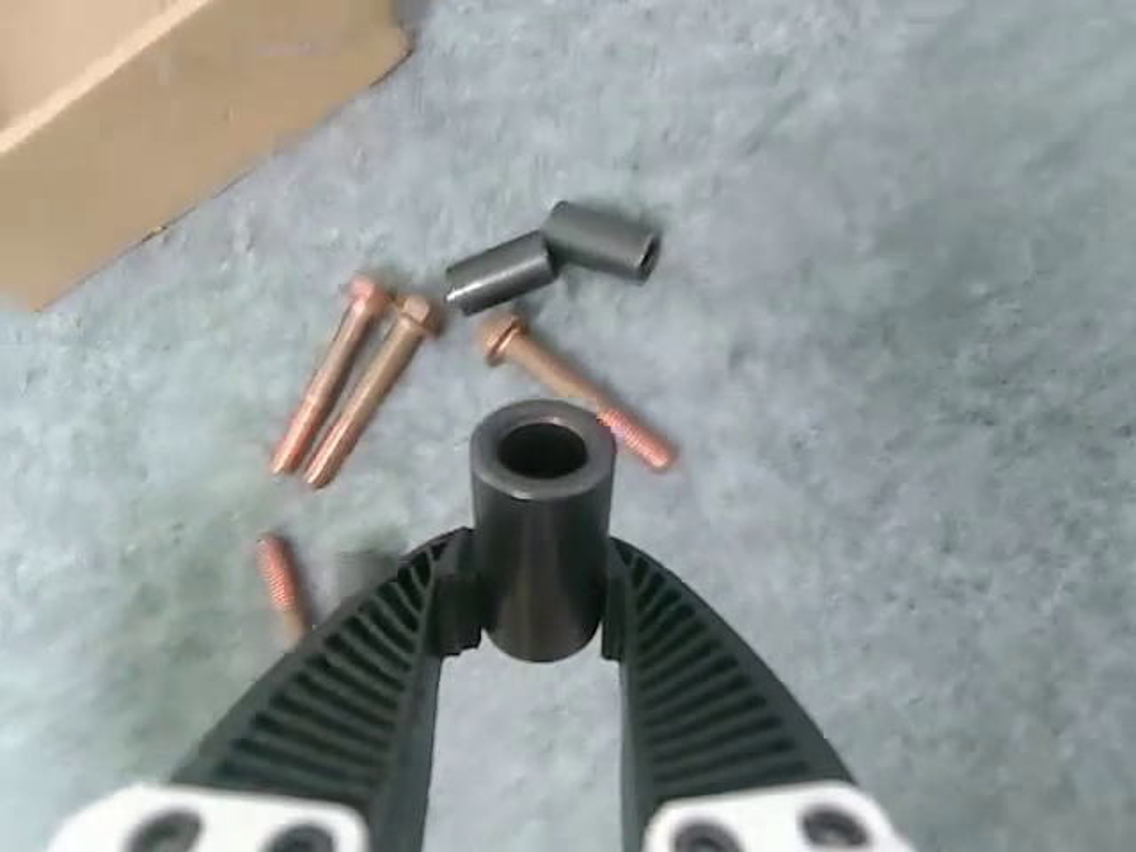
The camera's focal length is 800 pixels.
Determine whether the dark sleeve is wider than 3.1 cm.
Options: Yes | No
No
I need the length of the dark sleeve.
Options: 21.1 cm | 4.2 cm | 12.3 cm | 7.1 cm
4.2 cm
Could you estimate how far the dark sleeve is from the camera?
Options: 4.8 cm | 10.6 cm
10.6 cm
